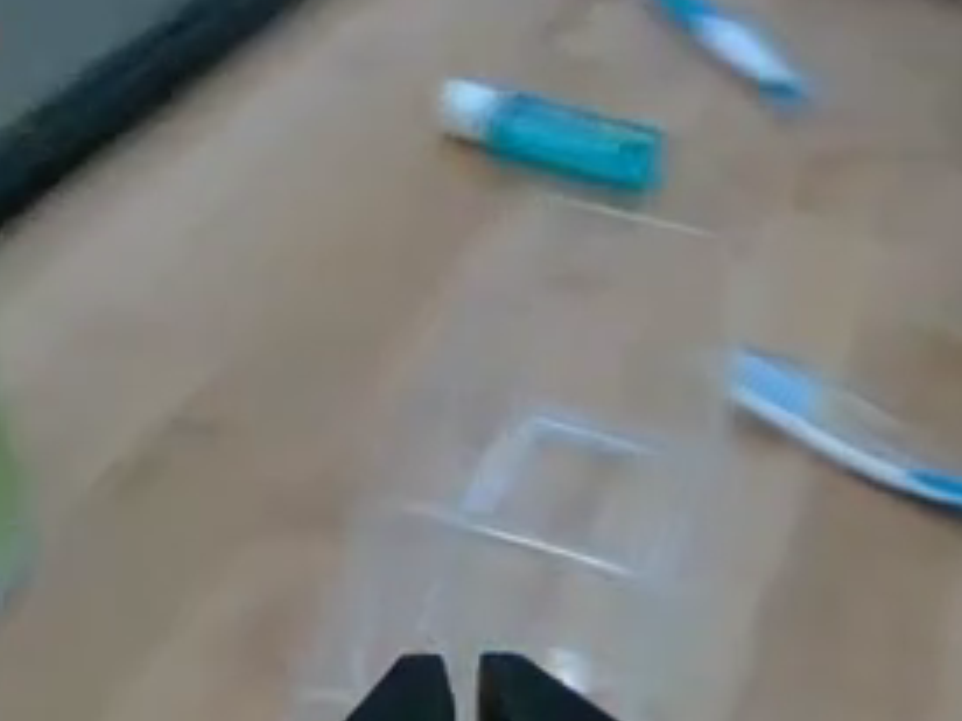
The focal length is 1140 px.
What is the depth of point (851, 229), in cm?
43.1
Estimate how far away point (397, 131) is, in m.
0.48
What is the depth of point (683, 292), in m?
0.41
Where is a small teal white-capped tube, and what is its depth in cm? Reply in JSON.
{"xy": [543, 134], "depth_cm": 44.8}
